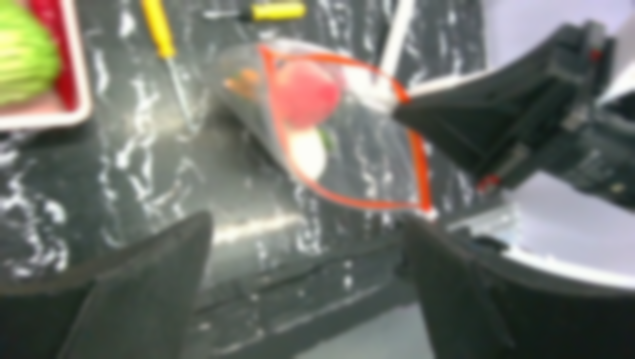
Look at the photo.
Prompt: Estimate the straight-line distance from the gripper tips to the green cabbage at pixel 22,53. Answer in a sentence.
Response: Measured from the fingertips, the green cabbage at pixel 22,53 is 307 mm away.

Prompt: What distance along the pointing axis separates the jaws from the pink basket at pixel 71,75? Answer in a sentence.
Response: Along the tool axis, the pink basket at pixel 71,75 sits beyond the tool tip by 199 mm.

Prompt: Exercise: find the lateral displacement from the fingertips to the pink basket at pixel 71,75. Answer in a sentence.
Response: Relative to the jaws, the side-to-side position of the pink basket at pixel 71,75 is 233 mm left.

